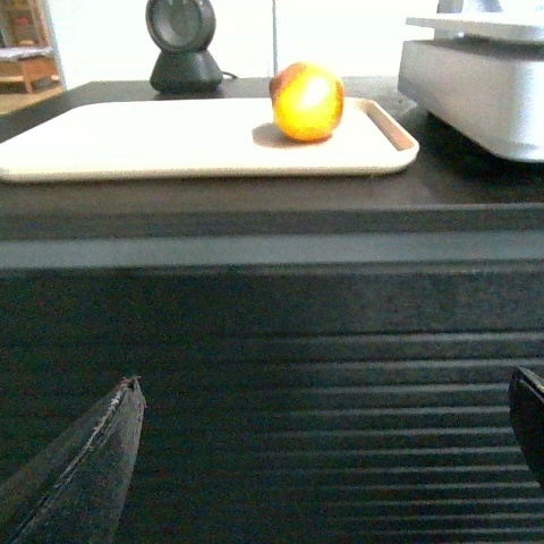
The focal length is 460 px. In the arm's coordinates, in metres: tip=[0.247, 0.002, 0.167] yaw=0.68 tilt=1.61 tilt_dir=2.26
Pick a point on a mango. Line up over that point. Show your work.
Mango: pixel (307, 101)
Where the gripper would land: (317, 480)
Offset right in the picture ~ 0.010 m, ignoring height (the point only appears left of the landing spot because of the viewpoint)
Offset up in the picture ~ 0.293 m
Picture right, in the arm's axes = (cos(yaw), sin(yaw)) = (cos(0.68), sin(0.68)) = (0.778, 0.629)
Picture up, in the arm's axes = (-sin(yaw), cos(yaw)) = (-0.629, 0.778)
Move = offset right * picture right + offset up * picture up = 0.010 * (0.778, 0.629) + 0.293 * (-0.629, 0.778) = (-0.177, 0.234) m
Target = tip + move = (0.247, 0.002) + (-0.177, 0.234) = (0.070, 0.236) m
Length of the move = sqrt((-0.177)**2 + 0.234**2) = 0.293 m
Lined up already (within 0.02 m)? 0.293 >= 0.02, so no
